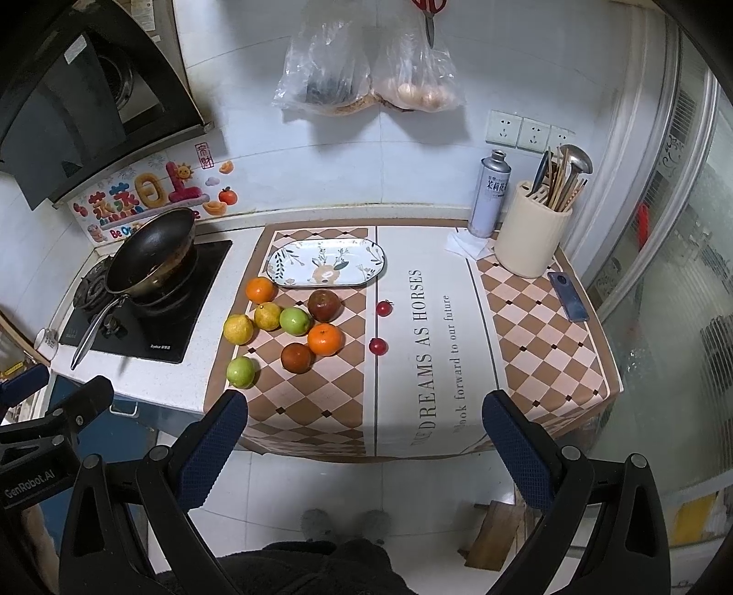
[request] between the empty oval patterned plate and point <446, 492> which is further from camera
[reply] That would be point <446, 492>.
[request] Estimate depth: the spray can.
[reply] Depth: 61.5cm.
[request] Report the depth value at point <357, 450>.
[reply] Close to 58.0cm.
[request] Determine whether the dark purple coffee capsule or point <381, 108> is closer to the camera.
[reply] The camera can't see the dark purple coffee capsule from here.
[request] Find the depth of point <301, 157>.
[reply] The depth is 63.8cm.
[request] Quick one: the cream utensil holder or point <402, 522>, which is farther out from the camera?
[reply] I think point <402, 522>.
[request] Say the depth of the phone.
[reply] About 57.8cm.
